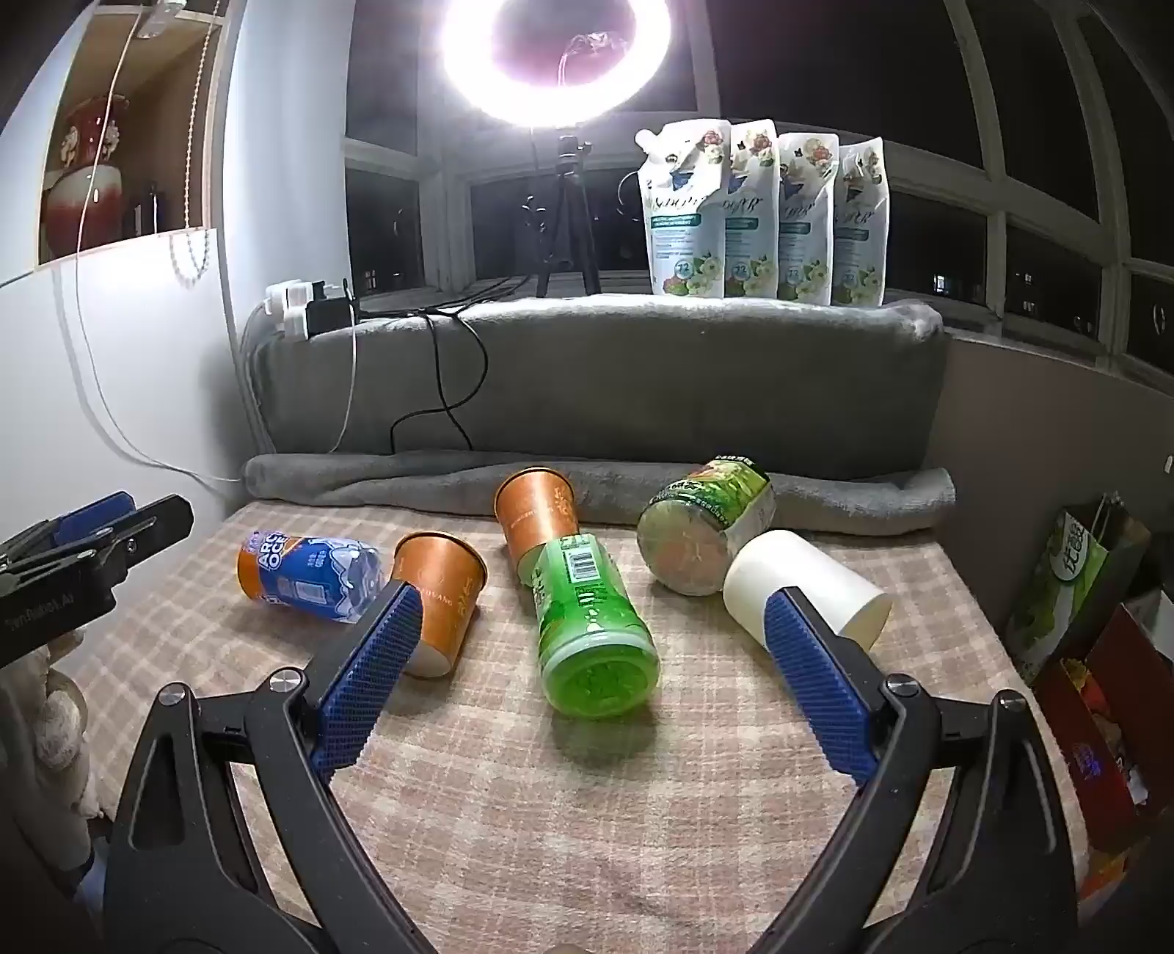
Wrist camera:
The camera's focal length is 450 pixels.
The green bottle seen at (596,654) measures 5.5 centimeters across.
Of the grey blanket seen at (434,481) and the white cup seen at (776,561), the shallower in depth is the white cup.
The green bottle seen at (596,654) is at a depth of 21.2 centimeters.
